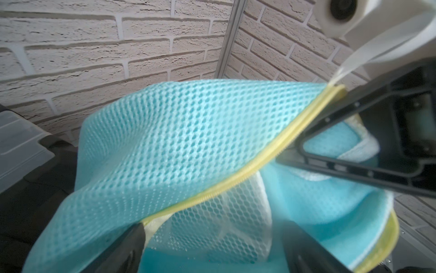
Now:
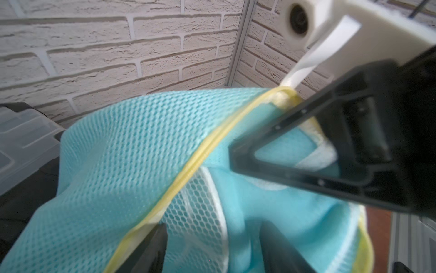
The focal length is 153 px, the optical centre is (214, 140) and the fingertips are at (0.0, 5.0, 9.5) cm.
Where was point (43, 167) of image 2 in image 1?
[28, 176]
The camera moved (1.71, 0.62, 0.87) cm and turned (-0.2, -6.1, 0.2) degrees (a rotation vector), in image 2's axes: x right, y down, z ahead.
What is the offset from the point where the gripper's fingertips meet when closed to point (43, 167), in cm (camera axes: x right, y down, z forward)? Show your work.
Same point in image 1: (28, 176)
Lens distortion: small
Without the rotation = (28, 176) rotated by (0.2, 6.1, -0.2) degrees = (64, 172)
Parallax in x = 64 - 43 = 21 px
Pixels from centre = 64 - 214 = -150 px
Depth = (focal length * move right - pixels from centre * move ahead) / parallax = (153 * 1.71 - (-150) * 0.87) / 21 = (261.63 - (-130.5)) / 21 = 392.13 / 21 = 18.7 cm
Right of the camera ~ -20.9 cm
Down from the camera ~ 3.0 cm
From the fingertips = (right, down, depth) - fingertips = (-20.9, 3.0, 18.7) - (0.0, 5.0, 9.5) = (-20.9, -2.0, 9.2) cm
Between the fingers? no
